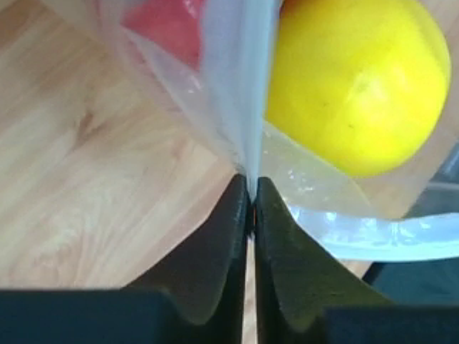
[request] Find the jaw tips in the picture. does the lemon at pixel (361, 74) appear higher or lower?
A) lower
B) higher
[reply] B
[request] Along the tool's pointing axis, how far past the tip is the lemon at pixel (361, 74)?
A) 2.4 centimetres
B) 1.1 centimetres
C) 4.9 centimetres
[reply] C
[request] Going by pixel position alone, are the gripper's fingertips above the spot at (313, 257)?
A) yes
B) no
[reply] A
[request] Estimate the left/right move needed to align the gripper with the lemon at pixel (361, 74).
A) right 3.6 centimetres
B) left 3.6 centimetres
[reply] A
